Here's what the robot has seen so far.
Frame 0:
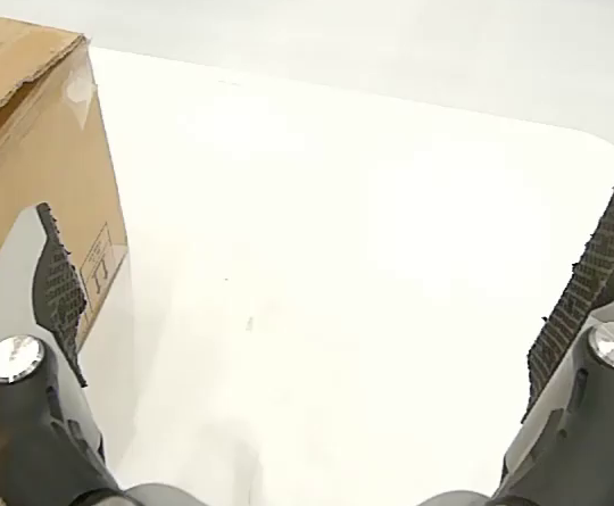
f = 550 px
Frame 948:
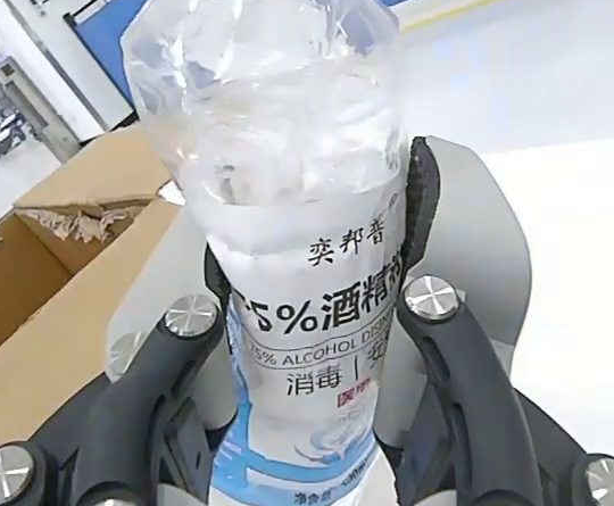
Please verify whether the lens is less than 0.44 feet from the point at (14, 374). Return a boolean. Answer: False
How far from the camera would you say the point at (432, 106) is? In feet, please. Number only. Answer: 6.9
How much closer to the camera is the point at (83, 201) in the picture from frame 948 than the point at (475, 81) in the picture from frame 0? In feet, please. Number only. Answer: 3.6
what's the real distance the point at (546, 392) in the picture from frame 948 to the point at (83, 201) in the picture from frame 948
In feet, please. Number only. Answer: 1.2
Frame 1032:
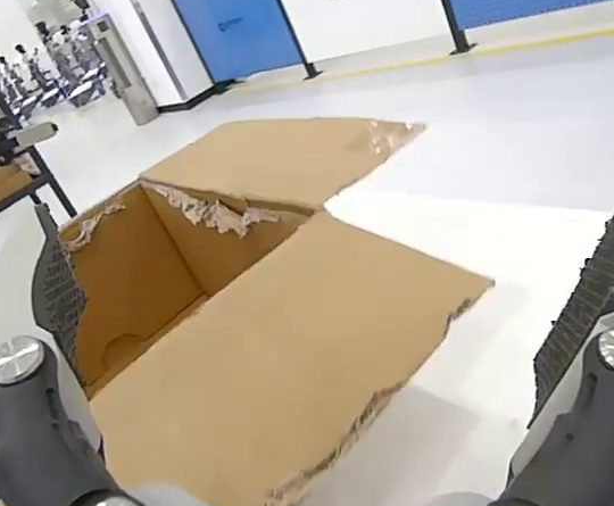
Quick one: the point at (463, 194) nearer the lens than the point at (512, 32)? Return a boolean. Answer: True
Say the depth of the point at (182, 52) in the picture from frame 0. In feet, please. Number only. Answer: 4.9
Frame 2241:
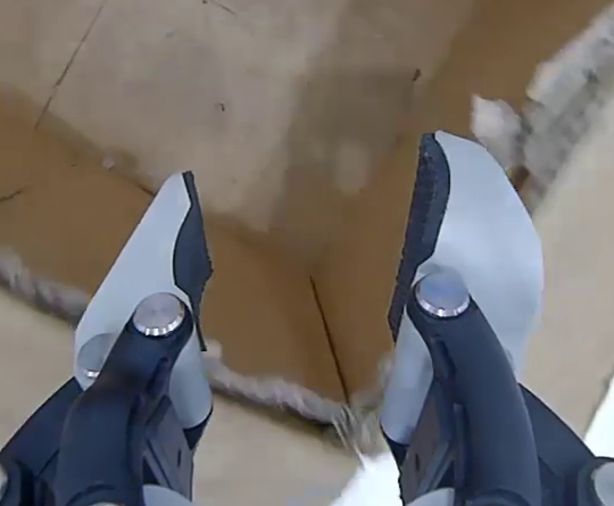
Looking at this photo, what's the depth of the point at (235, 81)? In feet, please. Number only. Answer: 0.9
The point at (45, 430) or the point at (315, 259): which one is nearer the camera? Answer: point at (45, 430)
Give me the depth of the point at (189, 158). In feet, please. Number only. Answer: 1.0
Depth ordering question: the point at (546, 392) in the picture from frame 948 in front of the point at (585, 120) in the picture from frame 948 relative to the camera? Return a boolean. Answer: True
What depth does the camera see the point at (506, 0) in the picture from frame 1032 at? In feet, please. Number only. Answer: 9.4
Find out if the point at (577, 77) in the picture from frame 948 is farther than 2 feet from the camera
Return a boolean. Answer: True
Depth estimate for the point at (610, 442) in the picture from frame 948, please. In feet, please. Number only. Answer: 0.9
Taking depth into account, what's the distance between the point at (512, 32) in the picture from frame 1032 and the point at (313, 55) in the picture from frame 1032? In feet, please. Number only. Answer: 5.3
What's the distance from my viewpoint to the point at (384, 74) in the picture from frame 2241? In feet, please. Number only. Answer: 1.0
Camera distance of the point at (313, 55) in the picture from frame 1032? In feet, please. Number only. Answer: 13.5
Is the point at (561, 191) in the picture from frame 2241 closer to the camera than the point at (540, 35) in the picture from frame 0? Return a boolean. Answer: True
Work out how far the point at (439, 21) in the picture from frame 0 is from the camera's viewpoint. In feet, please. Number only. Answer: 5.6
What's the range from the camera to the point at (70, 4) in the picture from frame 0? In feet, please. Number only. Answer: 5.1
